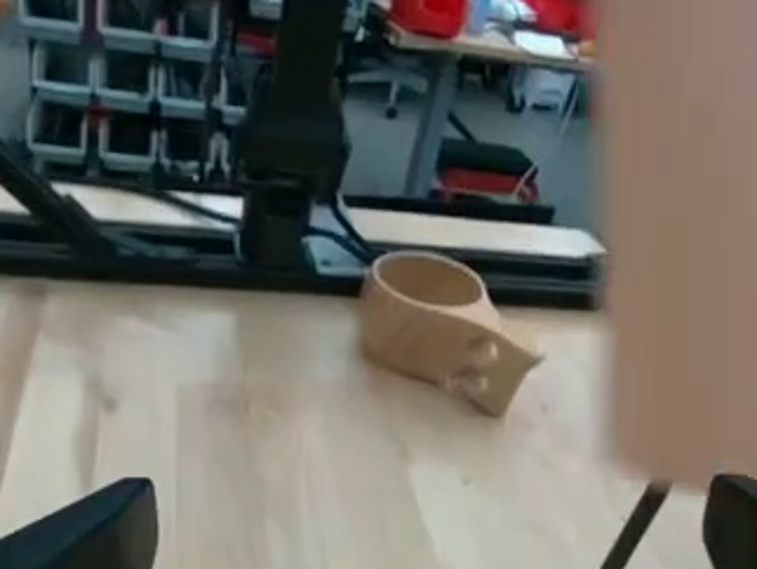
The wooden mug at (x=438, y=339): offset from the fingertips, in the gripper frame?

4.6 centimetres right, then 10.8 centimetres down, then 41.3 centimetres forward

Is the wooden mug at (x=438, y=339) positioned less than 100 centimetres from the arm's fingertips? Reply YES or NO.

YES

